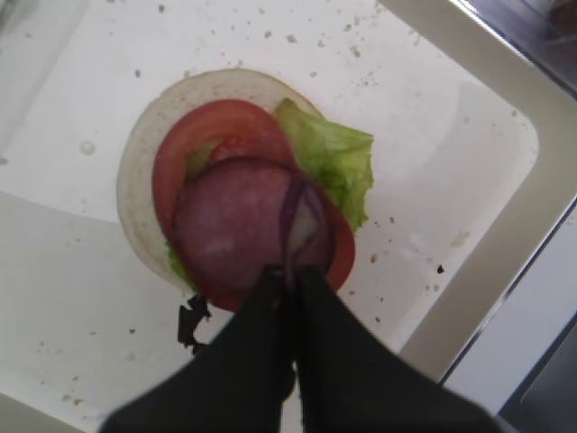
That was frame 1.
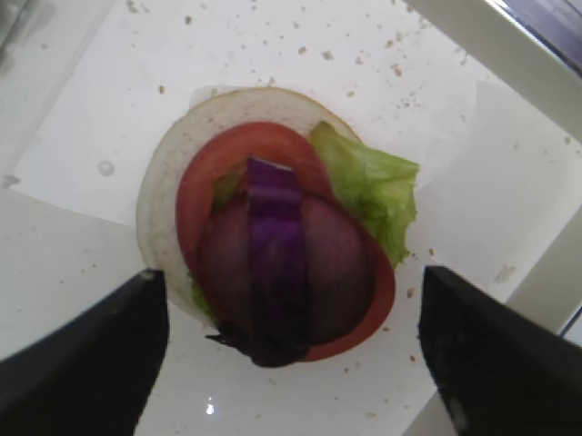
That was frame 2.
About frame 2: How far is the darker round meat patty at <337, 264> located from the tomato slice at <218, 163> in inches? 2.0 inches.
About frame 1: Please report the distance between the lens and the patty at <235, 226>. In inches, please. 6.2 inches.
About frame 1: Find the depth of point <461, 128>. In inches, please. 7.8 inches.
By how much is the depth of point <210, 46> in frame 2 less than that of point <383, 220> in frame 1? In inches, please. 1.5 inches.
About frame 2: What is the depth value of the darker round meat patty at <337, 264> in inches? 5.5 inches.
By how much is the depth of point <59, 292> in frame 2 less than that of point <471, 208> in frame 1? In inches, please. 1.1 inches.
